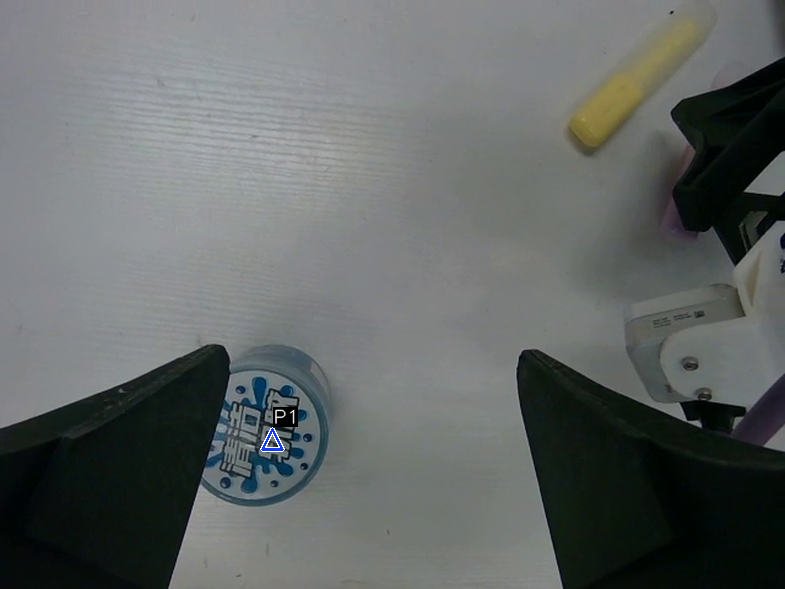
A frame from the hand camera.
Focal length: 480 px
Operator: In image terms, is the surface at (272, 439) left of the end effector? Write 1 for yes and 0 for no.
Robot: 1
